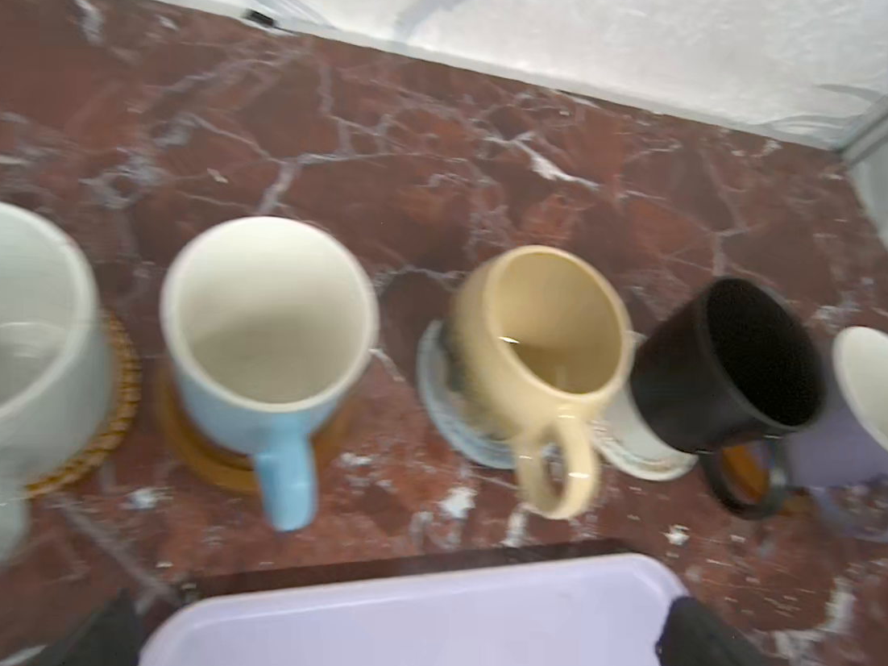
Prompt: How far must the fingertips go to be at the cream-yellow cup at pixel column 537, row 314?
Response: 27.2 cm.

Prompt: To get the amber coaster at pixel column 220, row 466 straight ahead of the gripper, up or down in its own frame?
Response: Down.

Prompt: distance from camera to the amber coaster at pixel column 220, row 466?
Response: 28.5 cm.

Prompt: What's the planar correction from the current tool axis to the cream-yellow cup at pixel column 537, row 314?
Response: 9.2 cm to the right / 6.3 cm down.

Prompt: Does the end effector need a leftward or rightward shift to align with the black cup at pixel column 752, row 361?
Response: Right.

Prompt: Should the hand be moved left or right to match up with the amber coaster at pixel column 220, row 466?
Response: Left.

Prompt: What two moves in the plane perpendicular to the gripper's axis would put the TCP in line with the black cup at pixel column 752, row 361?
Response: 23.3 cm to the right / 9.2 cm down.

